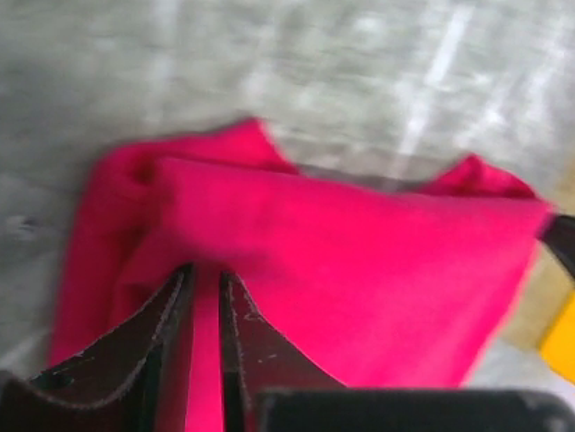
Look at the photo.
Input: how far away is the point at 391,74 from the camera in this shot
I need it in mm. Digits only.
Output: 195
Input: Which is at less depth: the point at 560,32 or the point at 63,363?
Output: point at 63,363
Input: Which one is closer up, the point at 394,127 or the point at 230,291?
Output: point at 230,291
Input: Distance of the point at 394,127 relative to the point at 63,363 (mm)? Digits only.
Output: 161
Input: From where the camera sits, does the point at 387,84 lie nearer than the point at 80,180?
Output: no
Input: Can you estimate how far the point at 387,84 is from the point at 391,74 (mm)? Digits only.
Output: 4
